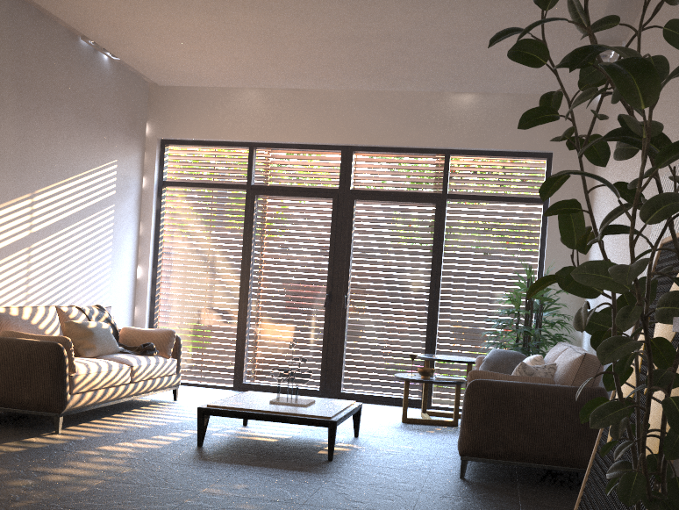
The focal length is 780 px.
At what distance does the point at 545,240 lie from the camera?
27.9 feet

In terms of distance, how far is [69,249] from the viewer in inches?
309

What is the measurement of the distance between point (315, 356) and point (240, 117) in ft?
9.52

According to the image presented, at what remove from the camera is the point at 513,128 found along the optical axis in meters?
8.55

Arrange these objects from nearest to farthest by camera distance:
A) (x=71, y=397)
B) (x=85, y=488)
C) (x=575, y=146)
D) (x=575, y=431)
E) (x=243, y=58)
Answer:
(x=575, y=146), (x=85, y=488), (x=575, y=431), (x=71, y=397), (x=243, y=58)

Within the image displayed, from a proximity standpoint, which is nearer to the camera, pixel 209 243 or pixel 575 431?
pixel 575 431

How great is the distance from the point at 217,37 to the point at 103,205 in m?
2.40

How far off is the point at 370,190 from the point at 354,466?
14.1ft

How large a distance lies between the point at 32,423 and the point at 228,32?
371cm

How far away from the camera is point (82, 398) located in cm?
603

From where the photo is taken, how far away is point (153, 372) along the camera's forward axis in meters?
7.25

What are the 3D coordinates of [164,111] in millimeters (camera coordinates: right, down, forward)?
(-2057, -1670, 9366)

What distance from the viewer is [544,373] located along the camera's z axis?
5.43 meters

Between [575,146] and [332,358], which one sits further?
[332,358]

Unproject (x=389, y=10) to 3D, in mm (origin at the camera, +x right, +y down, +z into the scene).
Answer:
(388, -1889, 6240)

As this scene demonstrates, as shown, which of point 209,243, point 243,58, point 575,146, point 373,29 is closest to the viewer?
point 575,146

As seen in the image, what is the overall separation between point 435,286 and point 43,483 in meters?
5.25

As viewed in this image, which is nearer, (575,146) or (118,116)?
(575,146)

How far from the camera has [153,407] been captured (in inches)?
289

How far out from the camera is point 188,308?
30.6 ft

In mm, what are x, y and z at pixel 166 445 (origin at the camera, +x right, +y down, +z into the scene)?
(-1267, 1390, 5599)

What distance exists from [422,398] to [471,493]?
336 centimetres

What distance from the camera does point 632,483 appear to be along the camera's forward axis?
2242 millimetres
